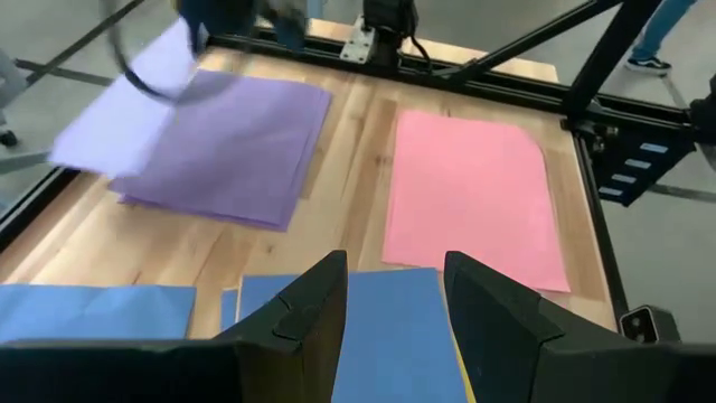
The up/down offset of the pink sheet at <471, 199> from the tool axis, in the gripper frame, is 118 mm down.
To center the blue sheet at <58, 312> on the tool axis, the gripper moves 334 mm left and 184 mm down.
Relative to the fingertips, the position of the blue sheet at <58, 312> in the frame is lower.
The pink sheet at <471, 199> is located 445 mm from the end effector's fingertips.
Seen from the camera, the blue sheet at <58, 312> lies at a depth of 383 mm.
